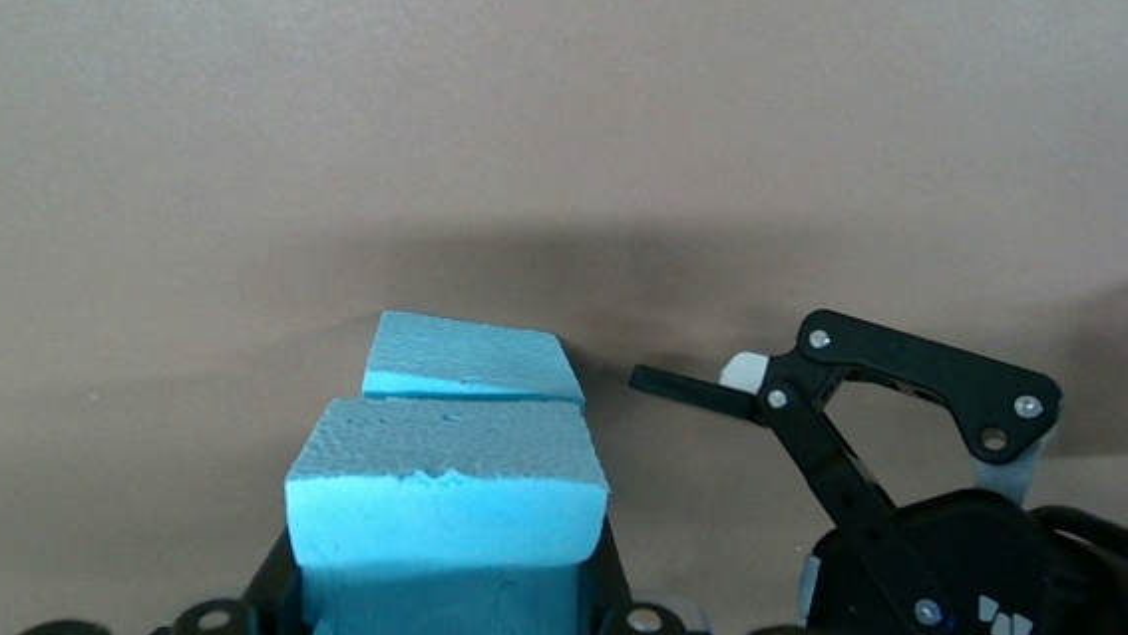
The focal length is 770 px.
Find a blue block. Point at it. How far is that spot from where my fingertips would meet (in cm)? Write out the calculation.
Where the fingertips would meet: at (449, 553), depth ≈ 16.4 cm
Blue block: at (426, 357), depth ≈ 20.0 cm
Forward = object depth − fingertip depth = 20.0 − 16.4 = 3.6 cm
Right of the fingertips ≈ -0.8 cm
Down from the fingertips ≈ -3.8 cm
Total distance = √(forward² + right² + down²) = √(3.6² + (-0.8)² + (-3.8)²) = 5.3 cm
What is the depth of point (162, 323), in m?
0.250
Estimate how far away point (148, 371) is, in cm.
25.3
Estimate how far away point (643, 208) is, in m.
0.255
